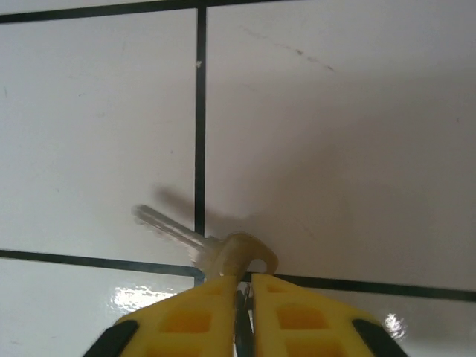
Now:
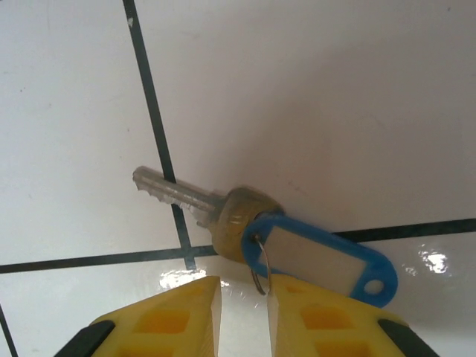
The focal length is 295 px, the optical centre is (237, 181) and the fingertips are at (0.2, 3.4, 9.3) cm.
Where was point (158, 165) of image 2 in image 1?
[191, 189]
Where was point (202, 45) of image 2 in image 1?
[257, 98]
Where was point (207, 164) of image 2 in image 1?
[237, 198]
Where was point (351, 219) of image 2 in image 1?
[345, 270]
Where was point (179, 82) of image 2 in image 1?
[229, 122]
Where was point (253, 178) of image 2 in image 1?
[273, 218]
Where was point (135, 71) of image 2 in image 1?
[191, 104]
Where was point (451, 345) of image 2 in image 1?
out of view
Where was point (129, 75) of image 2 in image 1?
[185, 106]
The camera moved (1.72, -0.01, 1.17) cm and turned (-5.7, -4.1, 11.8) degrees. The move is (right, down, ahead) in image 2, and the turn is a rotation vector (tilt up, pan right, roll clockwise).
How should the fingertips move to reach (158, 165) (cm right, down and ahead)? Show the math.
Same point in image 1: (191, 189)
Lens distortion: small
With the camera's turn undone = (191, 189) rotated by (5.7, 4.1, -11.8) degrees = (212, 167)
Parallax in x = 212 - 158 = 54 px
Pixels from centre = 212 - 237 = -25 px
Depth = (focal length * move right - pixels from centre * move ahead) / parallax = (295 * 1.72 - (-25) * 1.17) / 54 = (507.4 - (-29.25)) / 54 = 536.65 / 54 = 9.9 cm
Right of the camera = (x - centre x) * depth / focal length = (158 - 237) * 9.9 / 295 = -2.7 cm
Down from the camera = (y - centre y) * depth / focal length = (165 - 181) * 9.9 / 295 = -0.5 cm
From the fingertips = (right, down, depth) - fingertips = (-2.7, -0.5, 9.9) - (0.2, 3.4, 9.3) = (-2.9, -3.9, 0.6) cm
Between the fingers? no
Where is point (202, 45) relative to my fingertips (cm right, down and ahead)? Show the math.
Same point in image 1: (257, 98)
Lens distortion: small
With the camera's turn undone = (257, 98) rotated by (5.7, 4.1, -11.8) degrees = (258, 60)
Parallax in x = 258 - 202 = 56 px
Pixels from centre = 258 - 237 = 21 px
Depth = (focal length * move right - pixels from centre * move ahead) / parallax = (295 * 1.72 - 21 * 1.17) / 56 = (507.4 - 24.57) / 56 = 482.83 / 56 = 8.6 cm
Right of the camera = (x - centre x) * depth / focal length = (202 - 237) * 8.6 / 295 = -1.0 cm
Down from the camera = (y - centre y) * depth / focal length = (45 - 181) * 8.6 / 295 = -4.0 cm
From the fingertips = (right, down, depth) - fingertips = (-1.0, -4.0, 8.6) - (0.2, 3.4, 9.3) = (-1.2, -7.4, -0.7) cm
Between the fingers? no
